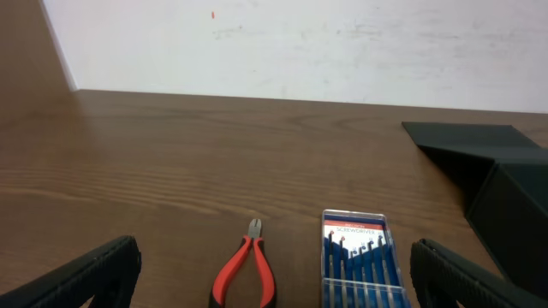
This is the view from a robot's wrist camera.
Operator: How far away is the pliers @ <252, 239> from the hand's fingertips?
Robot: approximately 0.20 meters
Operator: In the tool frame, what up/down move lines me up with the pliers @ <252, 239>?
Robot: 0.13 meters down
